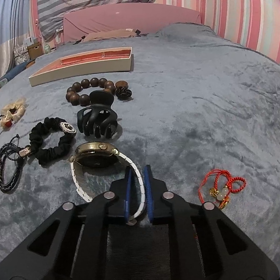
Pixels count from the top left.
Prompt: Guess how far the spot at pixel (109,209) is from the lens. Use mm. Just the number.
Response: 69

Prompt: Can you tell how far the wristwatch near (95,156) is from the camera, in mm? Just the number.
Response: 113

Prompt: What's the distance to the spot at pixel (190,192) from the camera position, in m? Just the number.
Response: 0.113

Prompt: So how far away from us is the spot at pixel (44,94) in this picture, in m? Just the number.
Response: 0.241

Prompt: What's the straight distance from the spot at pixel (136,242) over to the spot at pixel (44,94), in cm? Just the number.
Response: 33.3

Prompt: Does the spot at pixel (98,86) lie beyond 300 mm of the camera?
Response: nope

